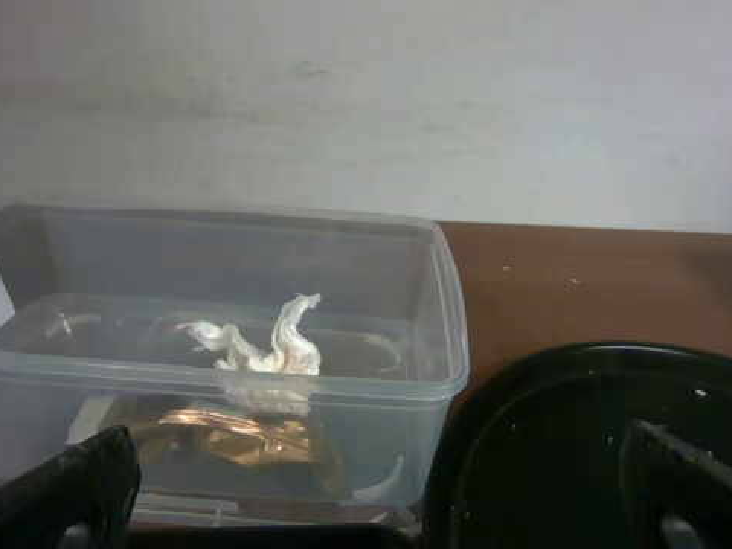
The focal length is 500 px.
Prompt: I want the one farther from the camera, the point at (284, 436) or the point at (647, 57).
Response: point at (647, 57)

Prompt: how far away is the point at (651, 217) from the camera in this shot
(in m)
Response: 0.647

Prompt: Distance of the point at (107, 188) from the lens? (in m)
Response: 0.611

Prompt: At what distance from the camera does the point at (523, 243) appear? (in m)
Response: 0.580

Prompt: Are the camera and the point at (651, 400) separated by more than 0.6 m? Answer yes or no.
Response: no

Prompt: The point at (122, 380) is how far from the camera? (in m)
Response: 0.220

